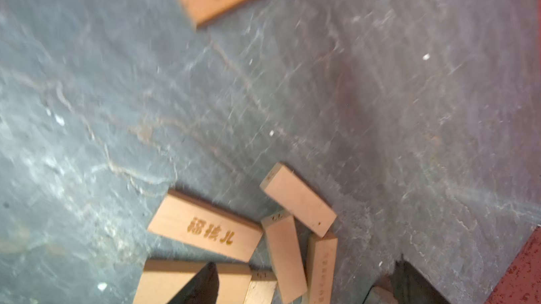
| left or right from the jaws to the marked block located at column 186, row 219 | Left |
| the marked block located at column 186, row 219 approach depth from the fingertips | 0.053 m |
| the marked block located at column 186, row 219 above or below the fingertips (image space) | Above |
